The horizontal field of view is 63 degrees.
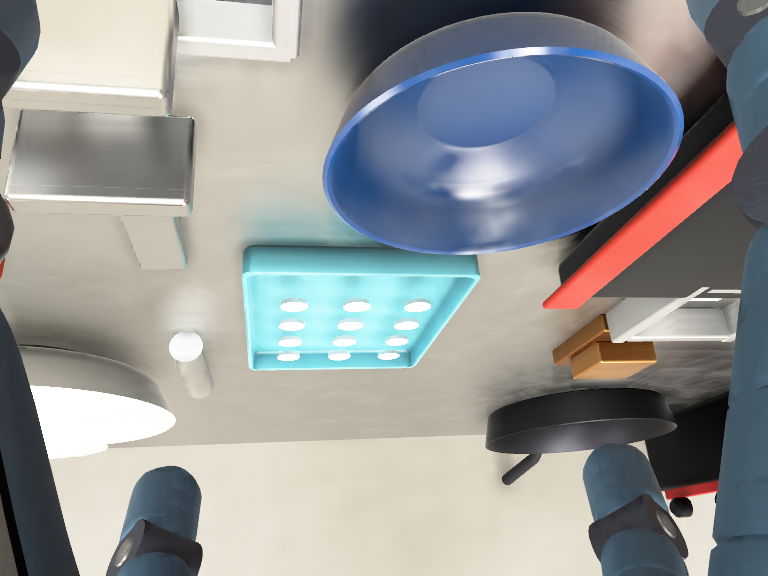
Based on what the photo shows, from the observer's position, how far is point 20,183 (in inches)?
9.66

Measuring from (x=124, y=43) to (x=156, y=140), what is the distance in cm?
6.6

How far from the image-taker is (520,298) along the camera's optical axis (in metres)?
0.531

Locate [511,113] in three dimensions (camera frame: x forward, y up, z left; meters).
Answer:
(0.294, 0.081, -0.059)

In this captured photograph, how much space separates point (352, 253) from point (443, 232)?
0.097 metres

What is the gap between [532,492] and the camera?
124.3 centimetres

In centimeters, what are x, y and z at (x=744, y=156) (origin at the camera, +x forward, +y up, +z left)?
(6.9, 1.4, -3.9)

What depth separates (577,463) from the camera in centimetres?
128.2

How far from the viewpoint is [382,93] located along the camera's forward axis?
0.721ft

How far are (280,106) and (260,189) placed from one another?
0.235 ft

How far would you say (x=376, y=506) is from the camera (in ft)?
3.878

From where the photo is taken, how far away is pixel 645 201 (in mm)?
356

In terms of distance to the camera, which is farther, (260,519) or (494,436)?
(260,519)

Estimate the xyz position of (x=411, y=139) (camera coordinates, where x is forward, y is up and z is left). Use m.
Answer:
(0.303, 0.071, -0.013)

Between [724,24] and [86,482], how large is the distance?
1236 millimetres

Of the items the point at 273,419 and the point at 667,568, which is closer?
the point at 667,568

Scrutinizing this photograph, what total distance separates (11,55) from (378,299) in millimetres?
420

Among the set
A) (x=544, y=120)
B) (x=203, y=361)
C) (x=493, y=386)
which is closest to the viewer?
(x=544, y=120)

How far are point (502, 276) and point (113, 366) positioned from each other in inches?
13.27

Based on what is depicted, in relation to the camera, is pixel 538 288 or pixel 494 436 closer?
pixel 538 288

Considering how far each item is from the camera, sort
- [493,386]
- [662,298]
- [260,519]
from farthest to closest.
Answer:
[260,519] → [493,386] → [662,298]

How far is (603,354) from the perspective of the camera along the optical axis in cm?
58.9

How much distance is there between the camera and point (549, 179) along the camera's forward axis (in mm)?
326
